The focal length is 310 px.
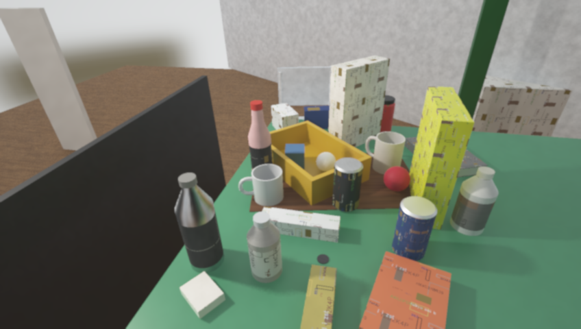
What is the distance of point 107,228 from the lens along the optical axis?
82.1cm

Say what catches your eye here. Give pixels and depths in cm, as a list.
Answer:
- bottle (264,249): 54.0 cm
- can (347,184): 70.4 cm
- box (283,116): 107.1 cm

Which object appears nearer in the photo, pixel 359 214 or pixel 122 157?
pixel 359 214

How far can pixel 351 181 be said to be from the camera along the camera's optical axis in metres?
0.700

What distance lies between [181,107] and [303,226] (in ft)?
2.268

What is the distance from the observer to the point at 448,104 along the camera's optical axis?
0.627m

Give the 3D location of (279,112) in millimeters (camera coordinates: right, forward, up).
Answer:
(-41, 1104, 190)

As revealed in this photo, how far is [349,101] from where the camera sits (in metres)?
0.918

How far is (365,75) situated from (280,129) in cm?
30.9

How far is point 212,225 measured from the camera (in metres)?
0.569

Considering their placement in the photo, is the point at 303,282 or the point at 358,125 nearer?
the point at 303,282

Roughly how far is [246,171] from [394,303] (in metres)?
0.558

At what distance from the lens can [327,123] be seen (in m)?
1.147

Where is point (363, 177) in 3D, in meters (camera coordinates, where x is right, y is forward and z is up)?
(0.203, 0.849, -0.037)

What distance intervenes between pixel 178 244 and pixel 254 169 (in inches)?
23.25

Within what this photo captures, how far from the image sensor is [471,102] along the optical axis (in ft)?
6.764

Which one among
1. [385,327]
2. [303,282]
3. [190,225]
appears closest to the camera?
[385,327]

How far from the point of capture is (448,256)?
0.631 m
